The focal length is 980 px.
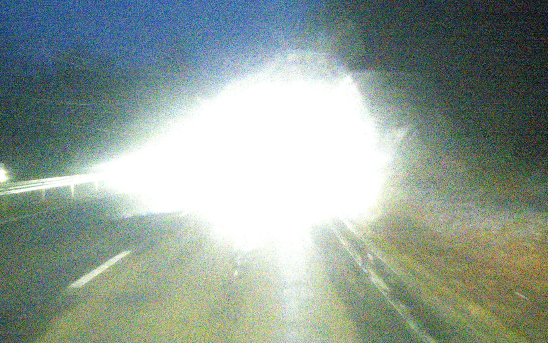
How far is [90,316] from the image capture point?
9.18m

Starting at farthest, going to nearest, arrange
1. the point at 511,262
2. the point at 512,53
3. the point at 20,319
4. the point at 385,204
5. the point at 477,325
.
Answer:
the point at 512,53 > the point at 385,204 > the point at 511,262 > the point at 20,319 > the point at 477,325

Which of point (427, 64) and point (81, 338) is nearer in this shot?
point (81, 338)

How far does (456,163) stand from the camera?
3271 centimetres

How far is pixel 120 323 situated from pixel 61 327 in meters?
0.53

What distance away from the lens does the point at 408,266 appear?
1266cm

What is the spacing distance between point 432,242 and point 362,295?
462 cm

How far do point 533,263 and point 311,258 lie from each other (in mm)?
4495

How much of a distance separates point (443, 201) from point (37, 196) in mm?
10117

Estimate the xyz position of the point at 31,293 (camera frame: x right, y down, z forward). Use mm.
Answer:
(-2622, 1359, 10639)

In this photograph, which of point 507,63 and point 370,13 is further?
point 370,13

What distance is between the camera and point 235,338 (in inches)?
324

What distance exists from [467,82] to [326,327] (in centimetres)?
2775

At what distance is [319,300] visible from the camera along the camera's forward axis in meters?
10.7

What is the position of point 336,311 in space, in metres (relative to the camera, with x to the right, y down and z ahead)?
(0.64, 1.42, 9.76)

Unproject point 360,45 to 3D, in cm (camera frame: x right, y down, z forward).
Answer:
(481, -665, 5336)

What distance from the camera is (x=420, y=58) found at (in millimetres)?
39474

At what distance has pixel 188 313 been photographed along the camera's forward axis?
31.2 ft

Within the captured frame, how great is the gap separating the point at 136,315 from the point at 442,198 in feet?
52.1

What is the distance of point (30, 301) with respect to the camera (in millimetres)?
10035

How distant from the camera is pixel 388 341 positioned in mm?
8181

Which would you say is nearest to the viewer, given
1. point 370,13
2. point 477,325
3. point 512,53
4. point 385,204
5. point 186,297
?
point 477,325

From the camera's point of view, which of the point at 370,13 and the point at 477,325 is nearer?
the point at 477,325
